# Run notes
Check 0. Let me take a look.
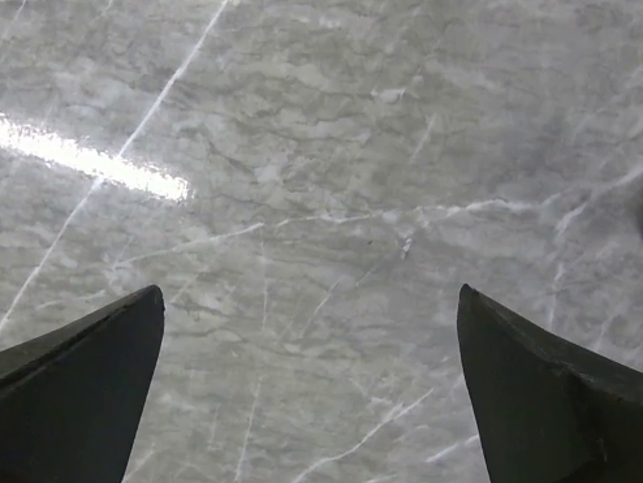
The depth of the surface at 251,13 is 254 mm.
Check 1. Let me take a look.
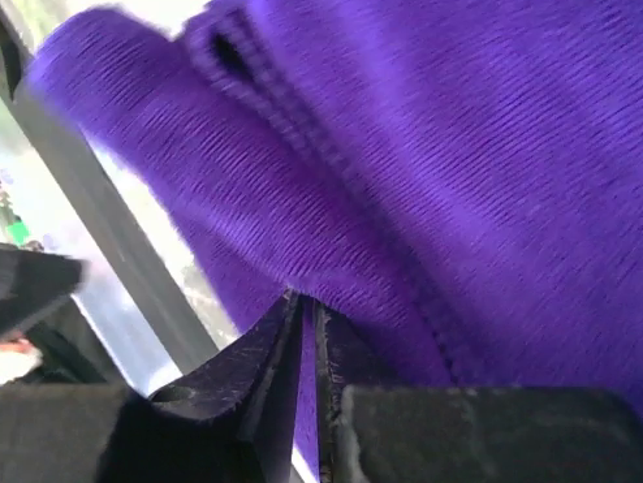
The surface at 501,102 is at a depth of 89 mm.
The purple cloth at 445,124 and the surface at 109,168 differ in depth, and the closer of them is the purple cloth at 445,124.
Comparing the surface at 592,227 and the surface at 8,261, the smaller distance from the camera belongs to the surface at 592,227.
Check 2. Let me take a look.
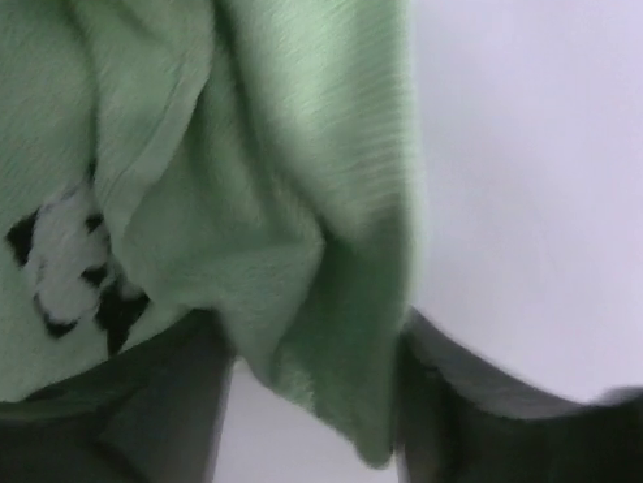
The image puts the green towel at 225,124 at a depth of 120 mm.
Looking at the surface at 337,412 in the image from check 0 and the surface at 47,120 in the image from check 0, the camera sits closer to the surface at 47,120 in the image from check 0.
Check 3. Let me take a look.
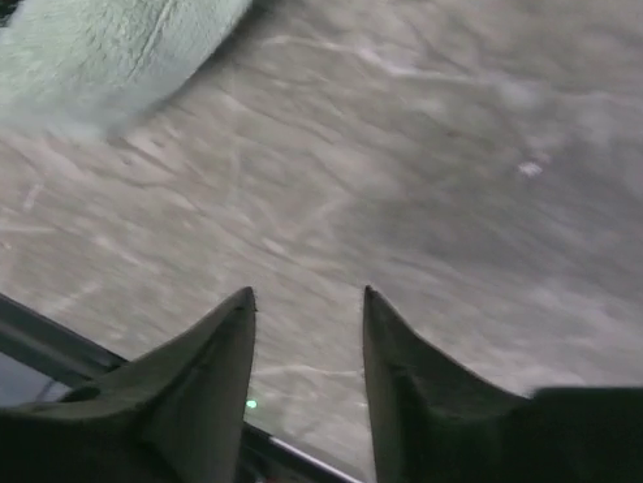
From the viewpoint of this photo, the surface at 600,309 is 156 mm away.
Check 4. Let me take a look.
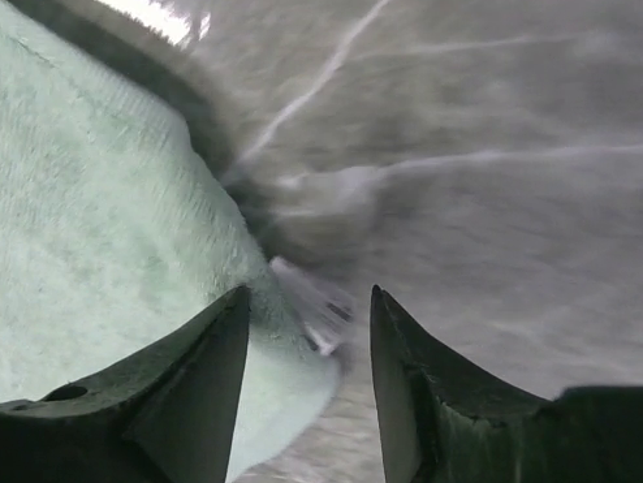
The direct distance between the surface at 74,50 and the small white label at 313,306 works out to 102 mm.
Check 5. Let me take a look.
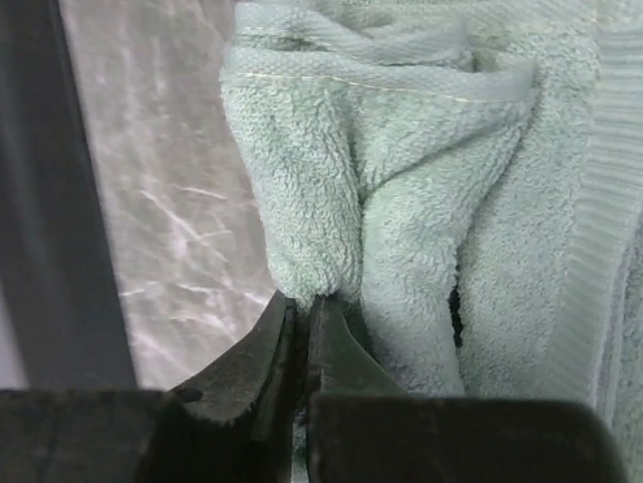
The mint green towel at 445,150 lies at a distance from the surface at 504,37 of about 28 mm.
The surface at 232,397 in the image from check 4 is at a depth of 126 mm.
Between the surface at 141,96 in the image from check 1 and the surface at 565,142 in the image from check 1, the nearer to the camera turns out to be the surface at 565,142 in the image from check 1.
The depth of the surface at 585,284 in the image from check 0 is 298 mm.
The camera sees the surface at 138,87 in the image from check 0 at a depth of 267 mm.
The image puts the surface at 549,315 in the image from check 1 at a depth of 103 mm.
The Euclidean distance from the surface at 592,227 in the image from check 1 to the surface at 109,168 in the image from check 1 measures 288 mm.
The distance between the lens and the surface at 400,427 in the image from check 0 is 336 mm.
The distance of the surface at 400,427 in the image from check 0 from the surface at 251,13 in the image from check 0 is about 264 mm.
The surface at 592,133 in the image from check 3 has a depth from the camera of 116 mm.
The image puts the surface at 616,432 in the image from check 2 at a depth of 35 mm.
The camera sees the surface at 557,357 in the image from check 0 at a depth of 93 mm.
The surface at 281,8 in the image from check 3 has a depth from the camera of 120 mm.
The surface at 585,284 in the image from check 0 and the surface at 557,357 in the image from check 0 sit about 234 mm from each other.
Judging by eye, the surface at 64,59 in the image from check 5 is 222 mm from the camera.
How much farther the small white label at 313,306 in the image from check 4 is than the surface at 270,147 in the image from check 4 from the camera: 34 mm.
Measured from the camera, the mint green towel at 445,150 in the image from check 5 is 116 mm away.
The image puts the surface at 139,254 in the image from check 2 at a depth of 127 mm.
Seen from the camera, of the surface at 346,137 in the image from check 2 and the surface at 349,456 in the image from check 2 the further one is the surface at 349,456 in the image from check 2.
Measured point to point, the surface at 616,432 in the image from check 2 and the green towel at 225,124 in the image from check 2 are 104 mm apart.
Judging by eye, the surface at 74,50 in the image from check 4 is 123 mm from the camera.
